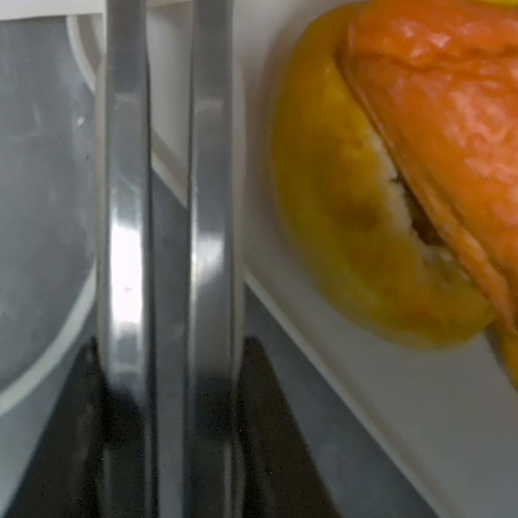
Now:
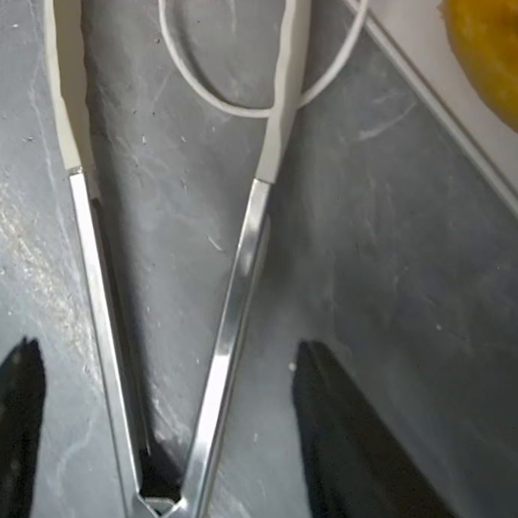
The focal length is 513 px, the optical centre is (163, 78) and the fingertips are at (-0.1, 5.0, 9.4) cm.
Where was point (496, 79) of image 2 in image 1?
[339, 279]
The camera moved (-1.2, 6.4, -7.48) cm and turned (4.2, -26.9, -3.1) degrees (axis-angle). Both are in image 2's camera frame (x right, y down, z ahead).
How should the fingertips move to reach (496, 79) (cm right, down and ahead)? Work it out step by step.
In image 1: (339, 279)
Lens distortion: small
Without the rotation = (339, 279) rotated by (-4.2, 26.9, 3.1) degrees = (689, 428)
Parallax in y = 428 - 79 = 349 px
Pixels from centre = 428 - 78 = 350 px
Depth = (focal length × move down - pixels from centre × move ahead) / parallax = (513 × 6.4 - 350 × (-7.48)) / 349 = (3283.2 - (-2618)) / 349 = 5901.2 / 349 = 16.9 cm
Right of the camera = (x - centre x) × depth / focal length = (496 - 163) × 16.9 / 513 = 11.0 cm
Down from the camera = (y - centre y) × depth / focal length = (79 - 78) × 16.9 / 513 = 0.0 cm
From the fingertips = (right, down, depth) - fingertips = (11.0, 0.0, 16.9) - (-0.1, 5.0, 9.4) = (11.1, -5.0, 7.5) cm
Would the fingertips close on that exact spot? no
